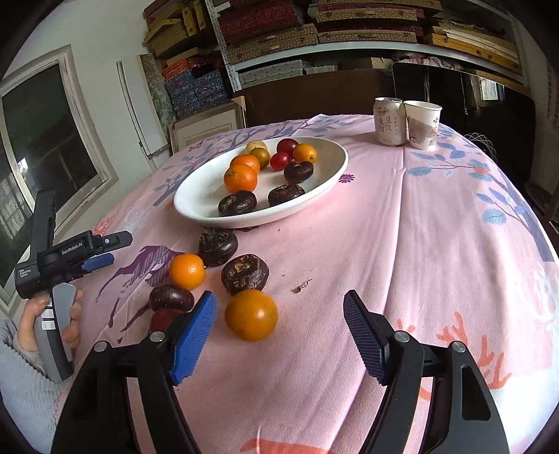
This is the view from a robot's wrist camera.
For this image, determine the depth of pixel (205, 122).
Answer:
120.9 centimeters
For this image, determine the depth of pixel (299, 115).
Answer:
107.5 centimeters
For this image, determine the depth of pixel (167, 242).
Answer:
27.3 centimeters
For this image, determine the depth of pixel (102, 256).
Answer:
25.1 centimeters
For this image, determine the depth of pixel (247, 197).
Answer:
24.5 centimeters
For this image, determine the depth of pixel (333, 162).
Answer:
28.6 centimeters
